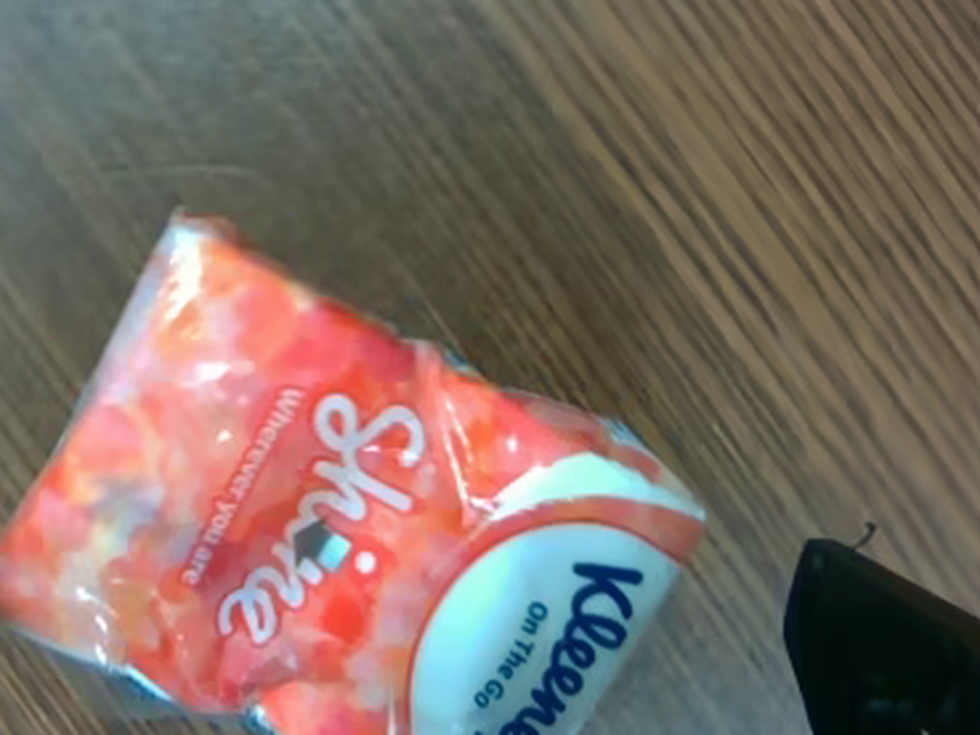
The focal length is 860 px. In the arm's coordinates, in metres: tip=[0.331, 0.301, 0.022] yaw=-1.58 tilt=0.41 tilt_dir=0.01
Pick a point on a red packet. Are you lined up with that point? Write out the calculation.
Red packet: at (357, 545)
Going straight down, the gripper lands at: (372, 579)
Error right in the image ≈ -0.001 m
Error up in the image ≈ 0.006 m
Image right, in the arm's axes = (cos(yaw), sin(yaw)) = (cos(-1.58), sin(-1.58)) = (-0.009, -1.000)
Image up, in the arm's axes = (-sin(yaw), cos(yaw)) = (1.000, -0.009)
Move = error right × image right + error up × image up = -0.001 × (-0.009, -1.000) + 0.006 × (1.000, -0.009) = (0.006, 0.001) m
New position = tip + move = (0.331, 0.301) + (0.006, 0.001) = (0.337, 0.302) m
Length of the move = √(0.006² + 0.001²) = 0.006 m
Lined up (within 0.02 m)? 0.006 < 0.02, so yes
